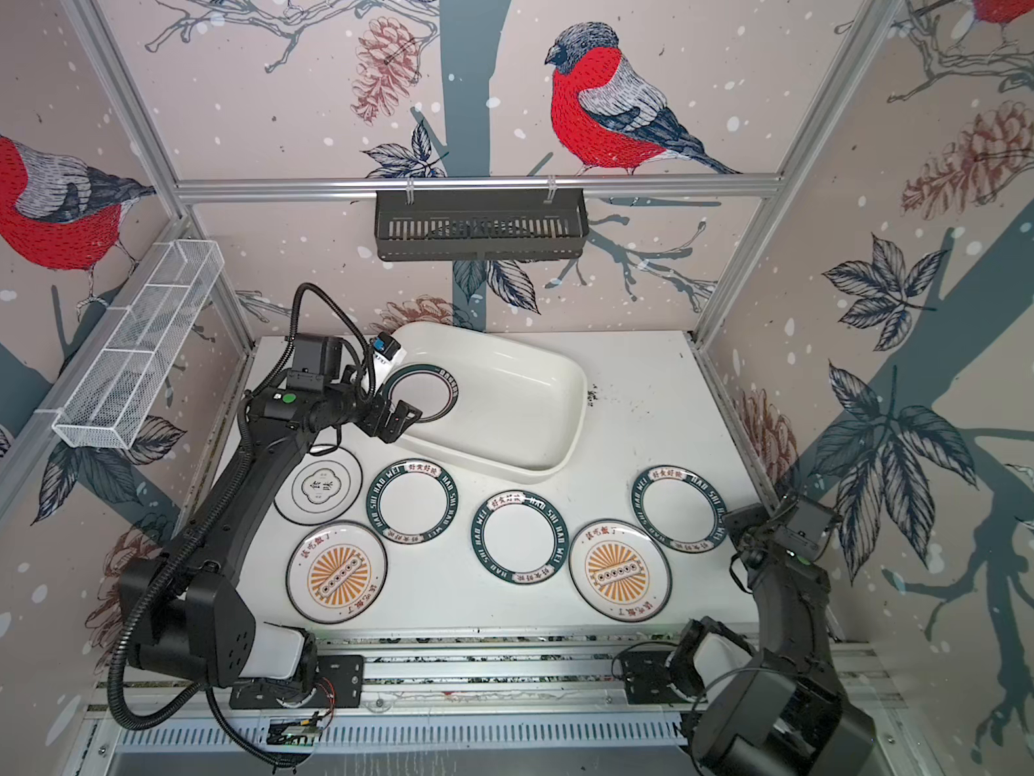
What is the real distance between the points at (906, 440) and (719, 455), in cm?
35.2
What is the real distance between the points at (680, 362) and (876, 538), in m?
0.541
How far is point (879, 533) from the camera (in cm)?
74.8
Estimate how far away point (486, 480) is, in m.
0.974
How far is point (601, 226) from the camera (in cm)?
103.9
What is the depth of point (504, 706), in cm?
73.5
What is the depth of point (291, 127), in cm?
90.0
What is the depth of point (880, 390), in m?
0.728
